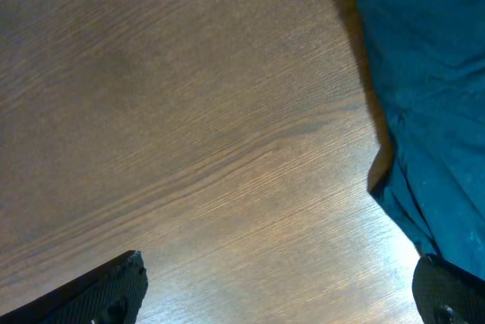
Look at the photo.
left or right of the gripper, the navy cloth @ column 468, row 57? right
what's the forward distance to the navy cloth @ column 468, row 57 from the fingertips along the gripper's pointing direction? roughly 20.9 cm
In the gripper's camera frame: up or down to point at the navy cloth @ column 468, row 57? up
